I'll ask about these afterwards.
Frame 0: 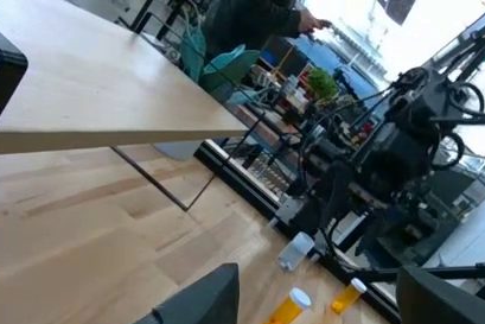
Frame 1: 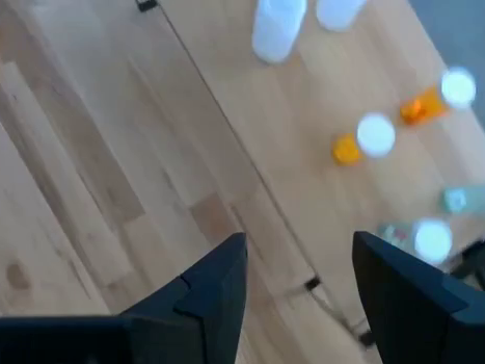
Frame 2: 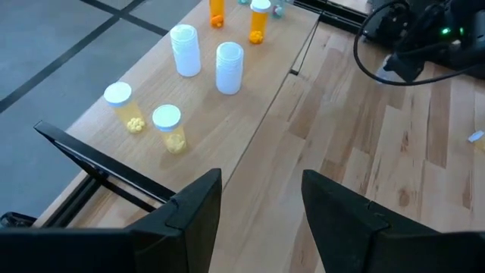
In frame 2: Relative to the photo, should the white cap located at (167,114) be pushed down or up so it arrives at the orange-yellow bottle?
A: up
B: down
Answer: A
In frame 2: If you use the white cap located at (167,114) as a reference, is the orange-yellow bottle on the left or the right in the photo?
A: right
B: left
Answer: A
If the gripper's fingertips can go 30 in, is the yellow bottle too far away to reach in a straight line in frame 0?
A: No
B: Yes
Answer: A
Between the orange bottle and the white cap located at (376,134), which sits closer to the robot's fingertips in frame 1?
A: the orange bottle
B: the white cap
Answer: B
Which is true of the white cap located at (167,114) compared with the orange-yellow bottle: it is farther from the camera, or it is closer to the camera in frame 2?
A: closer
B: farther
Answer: A
